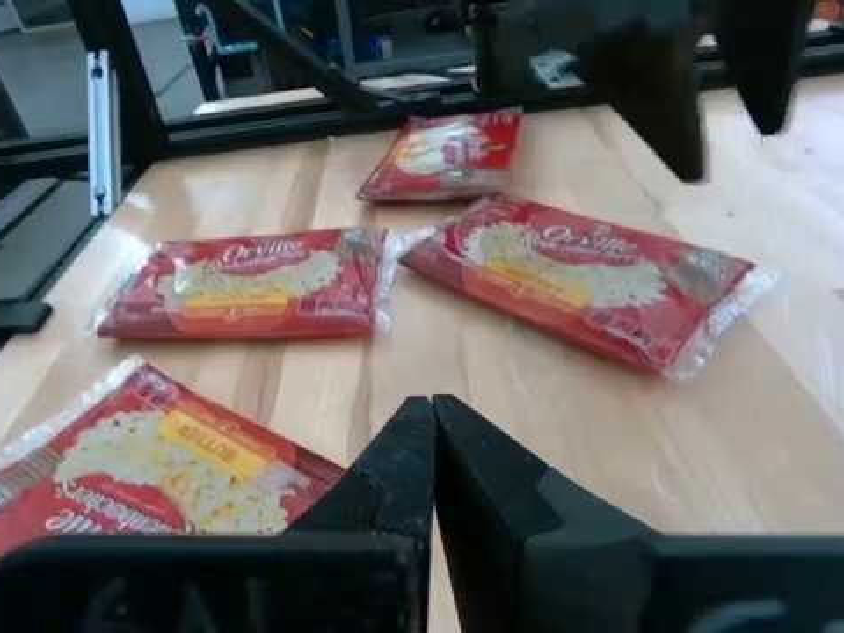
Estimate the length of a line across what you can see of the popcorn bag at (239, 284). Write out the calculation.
True span ~ 16.5 cm
Opposite edges: (124, 287), (390, 281)
Span in the image = sqrt((390 - 124)**2 + (287 - 281)**2) = 266 px
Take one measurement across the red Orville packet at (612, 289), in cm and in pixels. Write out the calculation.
True span ~ 16.8 cm
Opposite edges: (428, 232), (727, 325)
Span in the image = sqrt((727 - 428)**2 + (325 - 232)**2) = 313 px
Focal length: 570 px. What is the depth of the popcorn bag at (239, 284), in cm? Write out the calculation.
Depth = focal length * true span / span in the image = 570 * 16.5 / 266 = 35.4 cm
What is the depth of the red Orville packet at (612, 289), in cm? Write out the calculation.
Depth = focal length * true span / span in the image = 570 * 16.8 / 313 = 30.6 cm
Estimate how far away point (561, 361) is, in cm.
27.0
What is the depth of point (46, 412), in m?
0.29
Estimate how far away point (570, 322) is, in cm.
27.6
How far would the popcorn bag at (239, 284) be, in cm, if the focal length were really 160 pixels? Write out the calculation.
Depth = focal length * true span / span in the image = 160 * 16.5 / 266 = 9.9 cm
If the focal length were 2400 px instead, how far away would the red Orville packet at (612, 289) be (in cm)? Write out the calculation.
Depth = focal length * true span / span in the image = 2400 * 16.8 / 313 = 128.8 cm
